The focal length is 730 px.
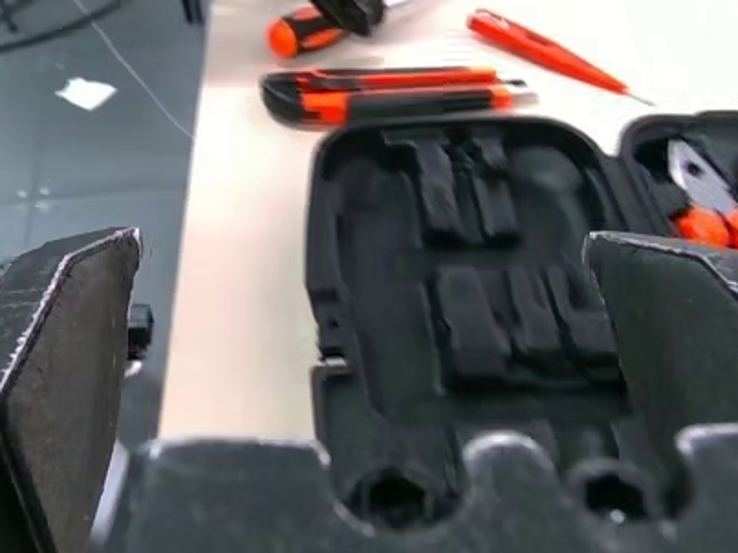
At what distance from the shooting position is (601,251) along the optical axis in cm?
10.2

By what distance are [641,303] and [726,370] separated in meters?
0.02

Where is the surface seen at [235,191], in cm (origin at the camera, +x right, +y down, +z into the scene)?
(-6.6, -4.3, 36.1)

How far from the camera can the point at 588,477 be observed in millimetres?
56

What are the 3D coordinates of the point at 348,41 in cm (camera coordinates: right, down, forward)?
(-1.2, -14.8, 44.9)

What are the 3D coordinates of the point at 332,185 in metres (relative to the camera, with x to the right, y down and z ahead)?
(-0.016, -0.042, 0.330)

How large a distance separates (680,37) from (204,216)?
1.079 feet

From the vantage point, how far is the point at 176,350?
30.2cm

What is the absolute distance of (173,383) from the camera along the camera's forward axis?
0.957 ft

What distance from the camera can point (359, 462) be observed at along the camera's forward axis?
249 mm

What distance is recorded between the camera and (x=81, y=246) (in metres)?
0.08

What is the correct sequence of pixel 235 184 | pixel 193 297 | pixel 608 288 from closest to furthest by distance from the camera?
1. pixel 608 288
2. pixel 193 297
3. pixel 235 184

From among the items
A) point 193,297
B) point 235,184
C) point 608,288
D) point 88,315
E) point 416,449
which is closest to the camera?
point 88,315

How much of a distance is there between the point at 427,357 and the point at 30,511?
239 millimetres

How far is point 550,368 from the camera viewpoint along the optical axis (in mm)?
284

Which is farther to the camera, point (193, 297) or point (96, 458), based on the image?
point (193, 297)

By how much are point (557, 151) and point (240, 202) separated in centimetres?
15.8

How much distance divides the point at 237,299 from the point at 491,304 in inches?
4.29

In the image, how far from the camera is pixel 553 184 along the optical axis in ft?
1.16

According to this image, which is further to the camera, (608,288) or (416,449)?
(416,449)

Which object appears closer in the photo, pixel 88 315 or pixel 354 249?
pixel 88 315

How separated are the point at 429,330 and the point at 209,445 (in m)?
0.25

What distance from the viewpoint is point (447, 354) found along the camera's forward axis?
286 mm
